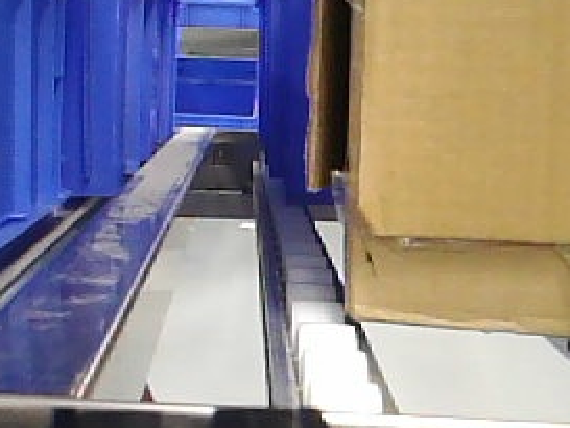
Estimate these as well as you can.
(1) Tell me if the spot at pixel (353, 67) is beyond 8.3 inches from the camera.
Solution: yes
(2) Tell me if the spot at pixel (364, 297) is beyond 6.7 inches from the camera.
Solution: yes
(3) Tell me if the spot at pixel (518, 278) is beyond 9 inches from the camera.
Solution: yes
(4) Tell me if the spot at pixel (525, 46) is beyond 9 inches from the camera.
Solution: yes
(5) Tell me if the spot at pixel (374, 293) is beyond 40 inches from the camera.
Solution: no
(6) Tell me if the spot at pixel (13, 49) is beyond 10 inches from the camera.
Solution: yes
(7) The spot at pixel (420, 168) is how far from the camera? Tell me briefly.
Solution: 15.2 inches, roughly.
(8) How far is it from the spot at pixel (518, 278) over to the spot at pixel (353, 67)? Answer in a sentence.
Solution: My estimate is 3.9 inches.
